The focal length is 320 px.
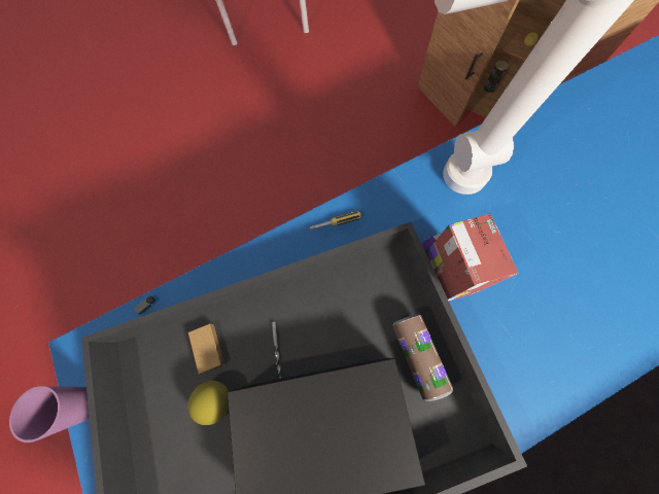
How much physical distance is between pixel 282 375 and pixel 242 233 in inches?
34.04

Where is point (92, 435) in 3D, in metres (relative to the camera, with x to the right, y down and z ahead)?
(-0.365, 0.291, 0.493)

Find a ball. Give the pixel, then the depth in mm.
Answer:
(208, 402), 506 mm

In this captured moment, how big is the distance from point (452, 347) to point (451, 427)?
0.130 meters

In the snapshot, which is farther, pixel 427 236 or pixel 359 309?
pixel 427 236

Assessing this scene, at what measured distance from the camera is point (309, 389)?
48.0 cm

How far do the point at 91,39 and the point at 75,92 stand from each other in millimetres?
356

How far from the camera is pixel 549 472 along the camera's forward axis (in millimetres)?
683

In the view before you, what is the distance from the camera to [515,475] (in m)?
0.733

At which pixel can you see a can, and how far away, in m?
[422, 358], 0.522 m

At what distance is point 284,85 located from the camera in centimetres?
157.3

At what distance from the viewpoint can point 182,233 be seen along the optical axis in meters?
1.353

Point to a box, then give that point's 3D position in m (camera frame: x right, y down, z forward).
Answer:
[471,257], at (0.201, 0.015, 0.456)

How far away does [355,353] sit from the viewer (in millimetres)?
580

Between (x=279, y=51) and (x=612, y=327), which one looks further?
(x=279, y=51)

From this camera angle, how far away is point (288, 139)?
1474mm

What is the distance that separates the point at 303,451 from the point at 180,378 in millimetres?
269

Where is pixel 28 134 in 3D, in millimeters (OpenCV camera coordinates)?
(-1463, -548, 1557)

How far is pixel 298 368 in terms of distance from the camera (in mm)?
576

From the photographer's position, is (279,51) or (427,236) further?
(279,51)
